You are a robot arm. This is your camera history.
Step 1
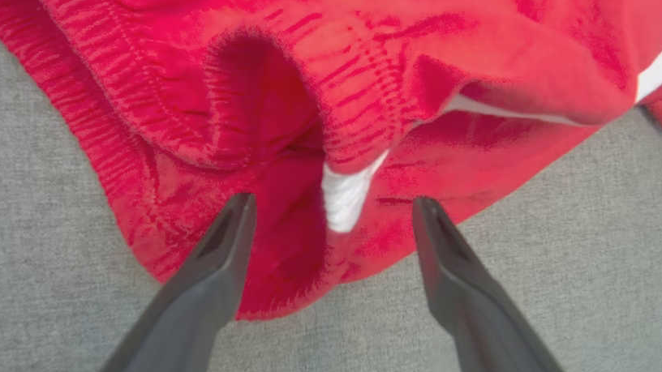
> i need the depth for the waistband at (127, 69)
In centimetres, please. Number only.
10.6
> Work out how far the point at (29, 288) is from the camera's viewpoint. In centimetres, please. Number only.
11.7
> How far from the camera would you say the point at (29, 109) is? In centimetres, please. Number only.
12.0
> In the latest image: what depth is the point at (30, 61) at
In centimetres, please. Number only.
11.5
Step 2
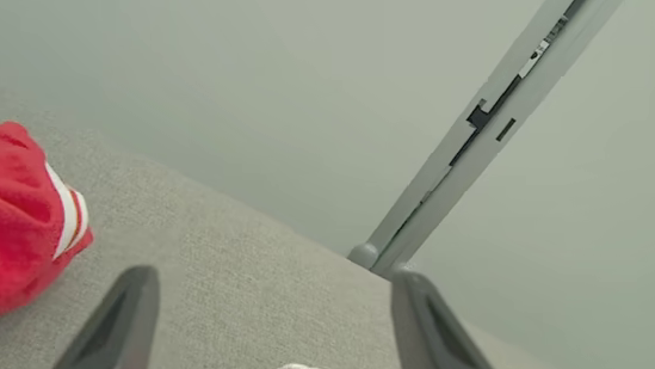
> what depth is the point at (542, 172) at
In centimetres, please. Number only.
86.7
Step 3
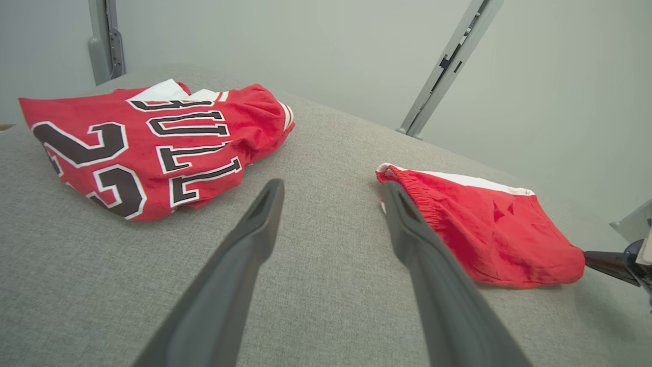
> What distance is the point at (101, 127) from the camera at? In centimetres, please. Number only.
18.6
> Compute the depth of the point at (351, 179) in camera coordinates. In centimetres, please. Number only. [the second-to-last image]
86.2
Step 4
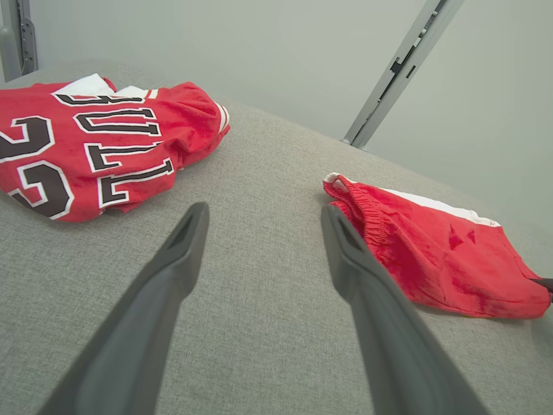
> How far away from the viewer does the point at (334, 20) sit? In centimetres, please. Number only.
69.8
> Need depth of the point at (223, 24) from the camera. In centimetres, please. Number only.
70.5
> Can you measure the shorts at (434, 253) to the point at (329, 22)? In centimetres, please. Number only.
67.6
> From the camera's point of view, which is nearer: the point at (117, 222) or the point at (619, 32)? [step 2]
point at (117, 222)
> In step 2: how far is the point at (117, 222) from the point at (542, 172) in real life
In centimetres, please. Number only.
67.5
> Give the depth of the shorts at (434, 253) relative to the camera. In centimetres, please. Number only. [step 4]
26.0
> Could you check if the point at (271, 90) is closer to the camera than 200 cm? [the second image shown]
yes
